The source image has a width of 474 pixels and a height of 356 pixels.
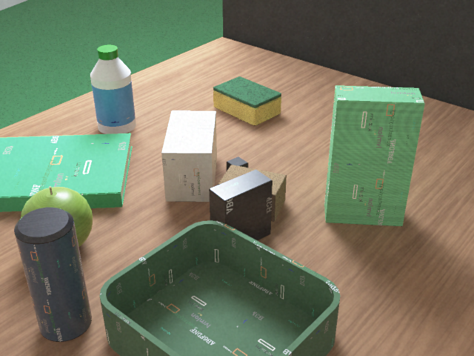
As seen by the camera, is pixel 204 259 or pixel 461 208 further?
pixel 461 208

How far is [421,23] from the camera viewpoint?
104.4 cm

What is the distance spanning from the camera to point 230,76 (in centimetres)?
116.0

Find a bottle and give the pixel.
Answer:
(112, 93)

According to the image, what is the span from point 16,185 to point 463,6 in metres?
0.745

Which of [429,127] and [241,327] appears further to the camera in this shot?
[429,127]

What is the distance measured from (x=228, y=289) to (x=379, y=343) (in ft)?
0.555

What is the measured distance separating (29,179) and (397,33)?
2.224 feet

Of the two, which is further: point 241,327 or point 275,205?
point 275,205

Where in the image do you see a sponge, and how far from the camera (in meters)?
(247,100), 0.982 meters

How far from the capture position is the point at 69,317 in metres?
0.590

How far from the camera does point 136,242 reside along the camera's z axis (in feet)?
2.429

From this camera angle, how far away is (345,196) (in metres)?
0.747

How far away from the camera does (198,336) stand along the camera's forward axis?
61.0cm

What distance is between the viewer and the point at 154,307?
0.644 meters

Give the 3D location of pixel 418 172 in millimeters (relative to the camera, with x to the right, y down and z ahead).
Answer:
(261, -8, 871)

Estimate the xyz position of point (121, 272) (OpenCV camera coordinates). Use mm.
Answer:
(-117, 95, 609)

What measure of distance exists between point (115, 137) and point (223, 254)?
0.314 metres

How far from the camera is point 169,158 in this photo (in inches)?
30.48
